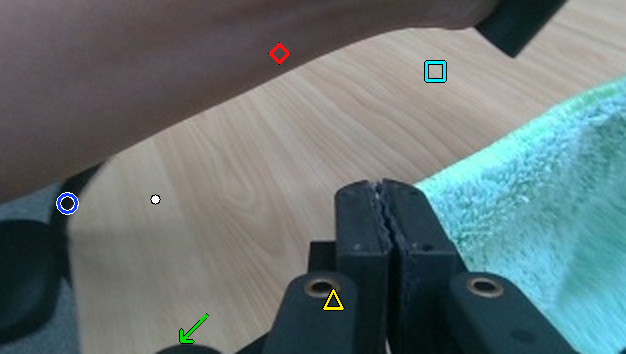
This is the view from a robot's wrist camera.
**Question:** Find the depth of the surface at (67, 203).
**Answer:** 10.5in

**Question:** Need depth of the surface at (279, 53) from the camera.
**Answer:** 6.2in

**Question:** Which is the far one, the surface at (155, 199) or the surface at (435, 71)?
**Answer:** the surface at (435, 71)

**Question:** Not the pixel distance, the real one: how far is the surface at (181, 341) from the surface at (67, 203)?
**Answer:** 5.0in

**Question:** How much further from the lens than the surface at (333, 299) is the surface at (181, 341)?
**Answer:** 5.0in

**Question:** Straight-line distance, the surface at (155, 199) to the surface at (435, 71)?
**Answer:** 9.3in

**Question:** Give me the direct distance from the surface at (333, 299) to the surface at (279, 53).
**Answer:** 4.4in

